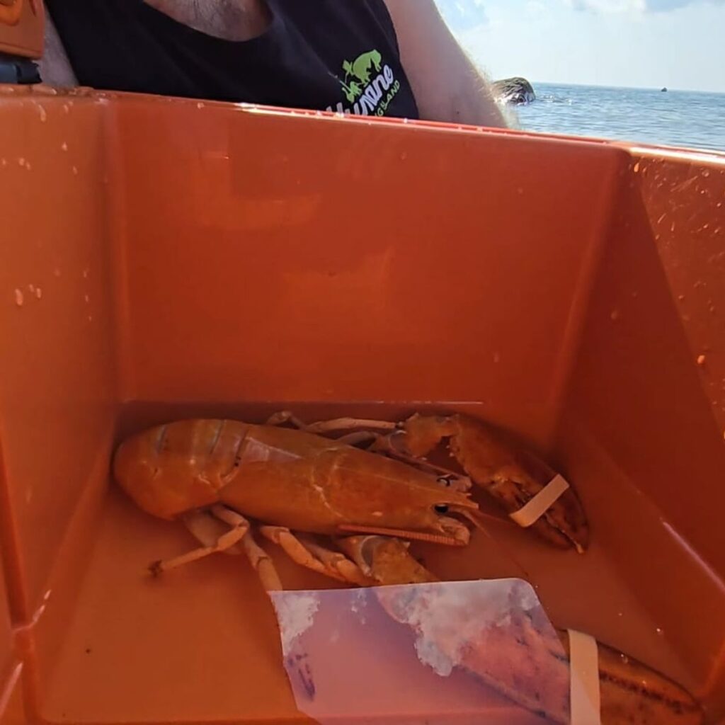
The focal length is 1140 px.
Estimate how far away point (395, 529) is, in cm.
62.0
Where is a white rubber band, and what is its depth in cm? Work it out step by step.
Pixel: (540, 503)
Edges: (517, 523), (566, 479)
Size in the image = √((566 − 517)² + (523 − 479)²) = 66 px
Real size ≈ 3.5 cm
Depth = focal length × real size / size in the image = 1140 × 3.5 / 66 = 60.5 cm
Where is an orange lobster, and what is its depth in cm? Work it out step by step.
Pixel: (331, 485)
Edges: (114, 471), (574, 495)
Size in the image = √((574 − 114)² + (495 − 471)²) = 461 px
Real size ≈ 25.4 cm
Depth = focal length × real size / size in the image = 1140 × 25.4 / 461 = 62.8 cm
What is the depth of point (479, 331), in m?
0.629
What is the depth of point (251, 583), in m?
0.576
